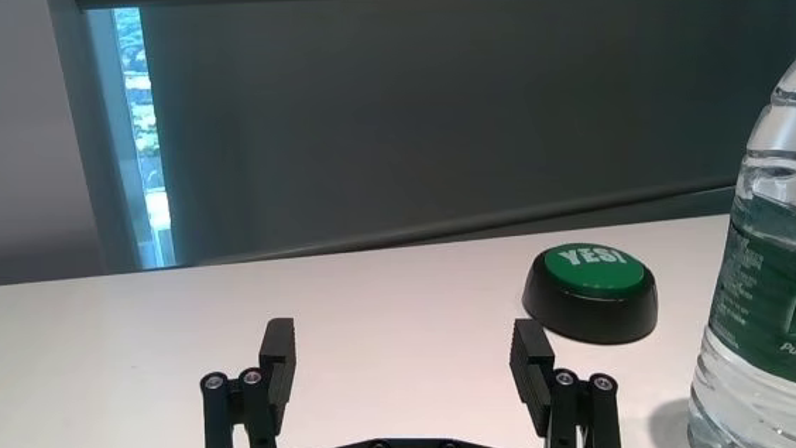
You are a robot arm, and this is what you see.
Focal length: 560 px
grip width for the black-and-green button @ (592, 291)	3.2 in.
